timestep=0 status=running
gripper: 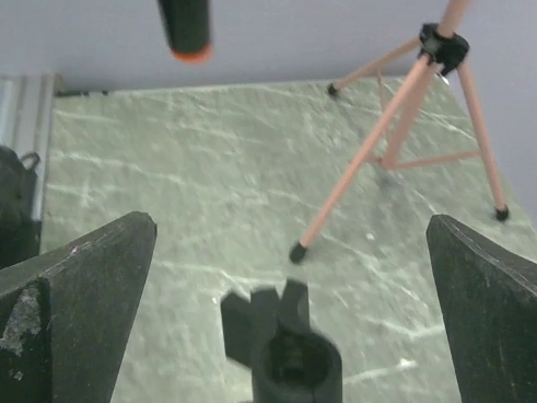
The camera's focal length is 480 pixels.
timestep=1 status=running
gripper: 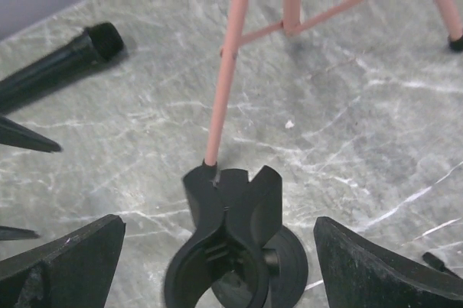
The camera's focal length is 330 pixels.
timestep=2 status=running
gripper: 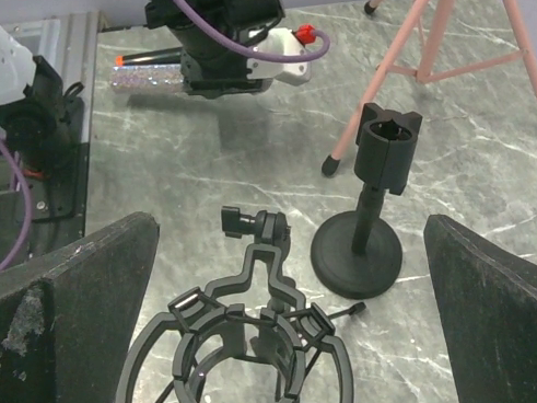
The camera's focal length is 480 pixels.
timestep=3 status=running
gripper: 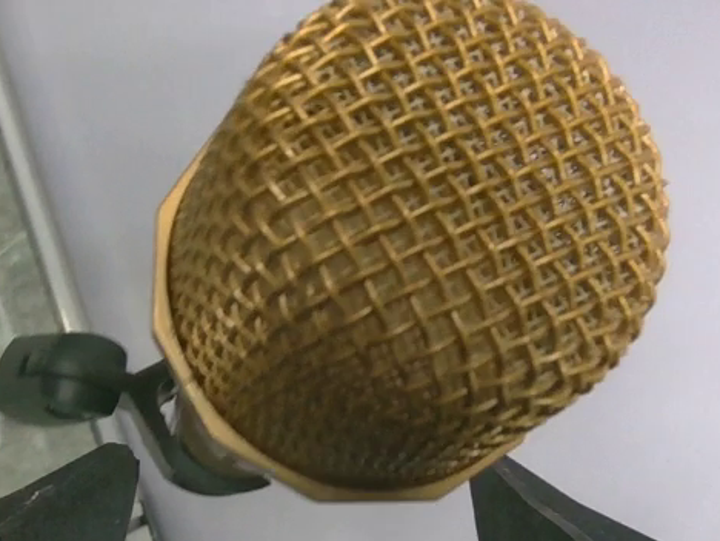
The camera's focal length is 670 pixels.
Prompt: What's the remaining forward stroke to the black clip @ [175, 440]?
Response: 11 millimeters

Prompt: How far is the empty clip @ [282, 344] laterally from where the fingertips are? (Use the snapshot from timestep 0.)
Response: 7 millimeters left

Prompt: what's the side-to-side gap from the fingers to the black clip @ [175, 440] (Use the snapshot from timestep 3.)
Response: 31 millimeters left

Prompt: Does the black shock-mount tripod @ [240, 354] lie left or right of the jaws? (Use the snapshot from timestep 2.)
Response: left

